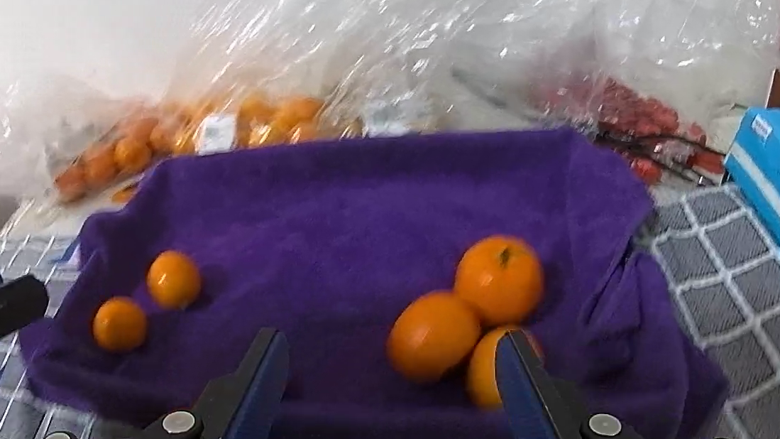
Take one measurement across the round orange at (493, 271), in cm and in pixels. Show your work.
Real size: about 4.2 cm
Endpoints: (471, 247), (531, 311)
Apparent size = sqrt((531 - 471)^2 + (311 - 247)^2) = 88 px
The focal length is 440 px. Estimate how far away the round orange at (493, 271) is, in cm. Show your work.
Distance = focal length * real size / apparent size = 440 * 4.2 / 88 = 21.0 cm
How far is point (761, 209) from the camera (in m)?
0.221
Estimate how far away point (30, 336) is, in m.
0.187
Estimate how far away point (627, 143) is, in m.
0.291
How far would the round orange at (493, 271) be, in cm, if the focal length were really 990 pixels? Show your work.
Distance = focal length * real size / apparent size = 990 * 4.2 / 88 = 47.2 cm
